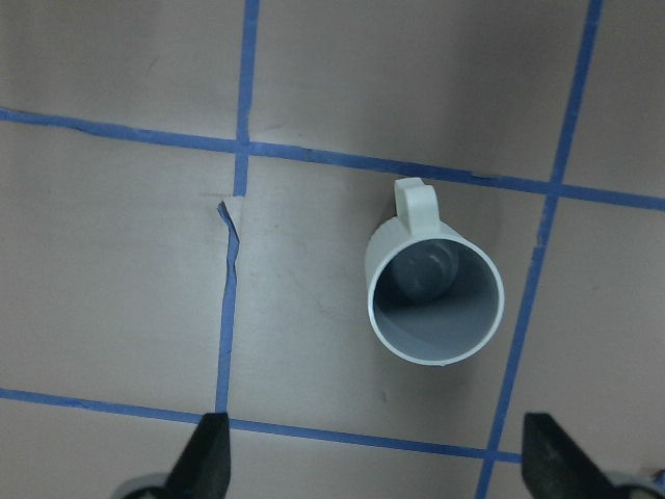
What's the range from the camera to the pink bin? Not found.
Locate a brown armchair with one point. No brown armchair visible.
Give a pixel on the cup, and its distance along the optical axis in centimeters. <434, 301>, 38.1 centimetres
